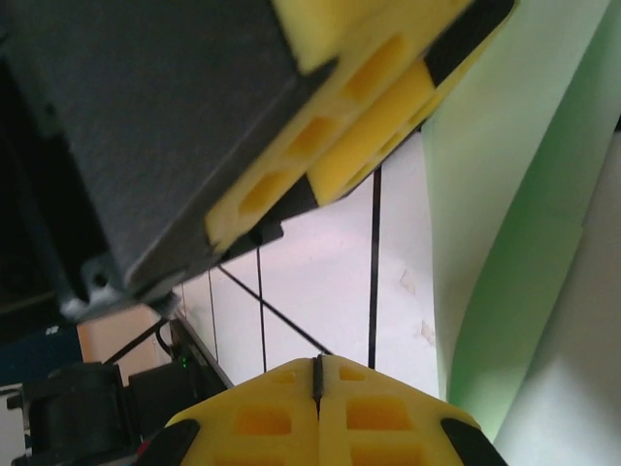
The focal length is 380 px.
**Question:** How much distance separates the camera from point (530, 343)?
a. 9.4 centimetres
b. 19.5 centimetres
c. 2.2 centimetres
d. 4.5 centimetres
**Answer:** a

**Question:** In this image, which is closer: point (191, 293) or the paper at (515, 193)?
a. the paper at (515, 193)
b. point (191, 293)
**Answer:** a

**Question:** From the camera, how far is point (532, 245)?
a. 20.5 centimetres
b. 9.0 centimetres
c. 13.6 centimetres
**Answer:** b

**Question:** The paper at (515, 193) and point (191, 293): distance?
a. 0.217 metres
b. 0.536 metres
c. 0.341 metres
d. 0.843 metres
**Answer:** c

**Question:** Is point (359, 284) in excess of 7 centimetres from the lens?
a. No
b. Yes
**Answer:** b

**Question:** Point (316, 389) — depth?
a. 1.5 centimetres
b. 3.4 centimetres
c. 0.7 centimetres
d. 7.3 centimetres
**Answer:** d

